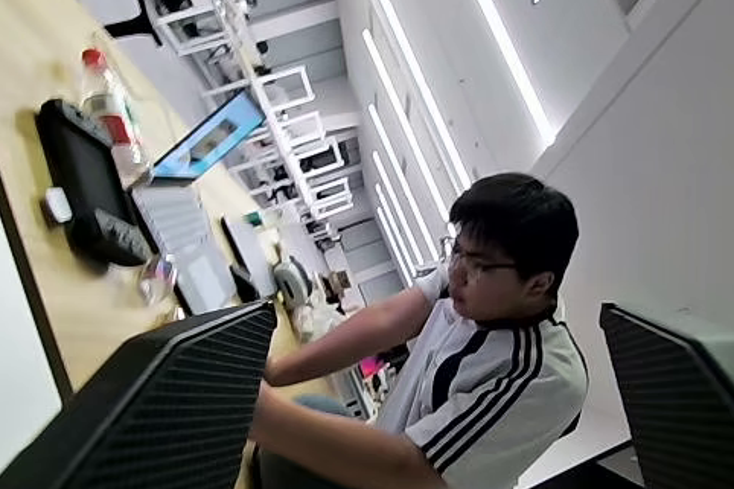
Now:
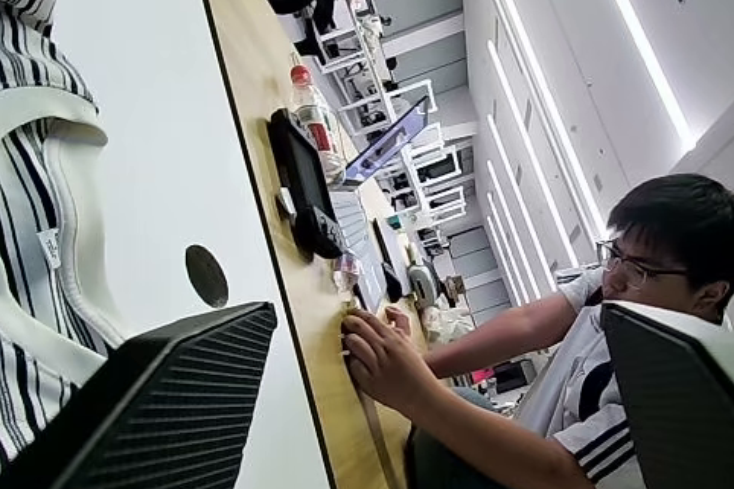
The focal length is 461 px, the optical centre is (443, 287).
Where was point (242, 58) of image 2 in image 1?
[3, 42]
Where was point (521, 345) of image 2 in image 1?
[380, 341]
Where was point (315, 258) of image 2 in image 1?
[111, 268]
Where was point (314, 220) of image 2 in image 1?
[96, 226]
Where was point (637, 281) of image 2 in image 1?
[473, 275]
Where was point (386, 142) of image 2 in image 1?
[209, 136]
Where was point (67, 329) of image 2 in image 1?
out of view
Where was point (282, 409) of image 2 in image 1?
hidden
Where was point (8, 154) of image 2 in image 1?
out of view
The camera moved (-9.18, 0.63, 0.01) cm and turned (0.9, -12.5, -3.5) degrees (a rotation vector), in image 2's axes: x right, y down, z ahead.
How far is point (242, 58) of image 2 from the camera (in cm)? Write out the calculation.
Match in image 1: (3, 42)
Lens distortion: too large to triangulate
Estimated depth: about 60.4 cm
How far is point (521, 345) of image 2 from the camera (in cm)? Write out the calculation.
Match in image 1: (380, 341)
Lens distortion: small
With the camera's turn undone = (380, 341) rotated by (-0.9, 12.5, 3.5) degrees = (478, 347)
Parallax in x = 478 - 521 = -43 px
Pixels from centre = 478 - 443 = 35 px
Depth = (focal length * move right - pixels from centre * move ahead) / parallax = (461 * (-9.18) - 35 * 0.01) / (-43) = (-4231.98 - 0.35) / (-43) = -4232.33 / (-43) = 98.4 cm
